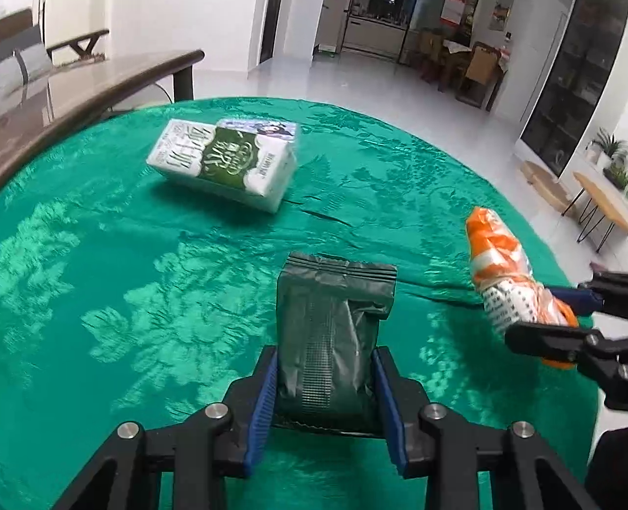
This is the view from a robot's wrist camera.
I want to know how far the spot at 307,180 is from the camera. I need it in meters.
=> Approximately 0.280 meters.
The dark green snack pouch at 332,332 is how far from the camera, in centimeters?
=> I'd say 11.0 centimeters.
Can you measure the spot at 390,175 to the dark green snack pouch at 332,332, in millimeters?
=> Somewhere around 246 millimeters.
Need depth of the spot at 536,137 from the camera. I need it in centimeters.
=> Approximately 208.0 centimeters.
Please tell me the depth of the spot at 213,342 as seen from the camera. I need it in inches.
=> About 6.1 inches from the camera.
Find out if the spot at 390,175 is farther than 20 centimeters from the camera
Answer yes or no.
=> yes
